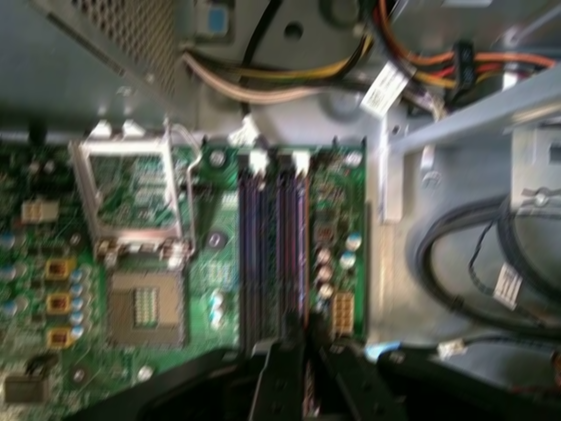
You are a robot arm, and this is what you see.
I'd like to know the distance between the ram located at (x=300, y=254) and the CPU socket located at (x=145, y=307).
About 8.9 cm
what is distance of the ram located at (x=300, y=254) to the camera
About 17.2 cm
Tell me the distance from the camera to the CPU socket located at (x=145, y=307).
About 18.5 cm
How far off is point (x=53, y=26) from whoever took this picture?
About 7.1 cm
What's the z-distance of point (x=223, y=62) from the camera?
About 17.0 cm
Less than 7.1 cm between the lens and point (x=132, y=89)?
No
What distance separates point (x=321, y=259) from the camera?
About 17.6 cm
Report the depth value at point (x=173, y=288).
About 18.4 cm
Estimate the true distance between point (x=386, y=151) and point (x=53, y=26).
About 15.7 cm
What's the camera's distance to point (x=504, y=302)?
About 20.0 cm
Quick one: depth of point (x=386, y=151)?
About 18.8 cm
